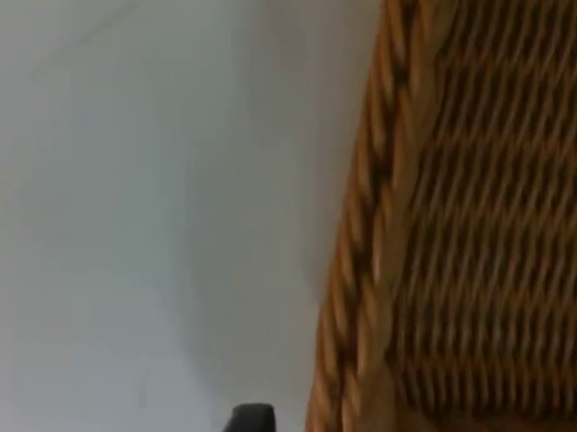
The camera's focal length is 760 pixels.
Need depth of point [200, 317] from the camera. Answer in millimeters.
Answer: 264
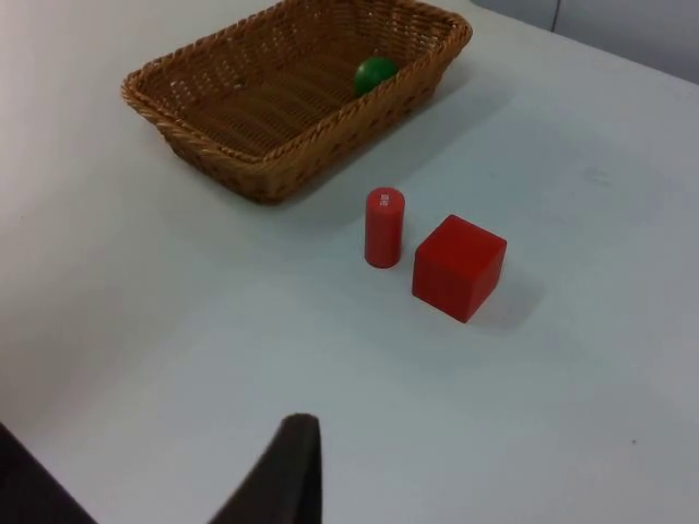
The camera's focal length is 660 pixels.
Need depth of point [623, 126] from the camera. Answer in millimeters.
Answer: 638
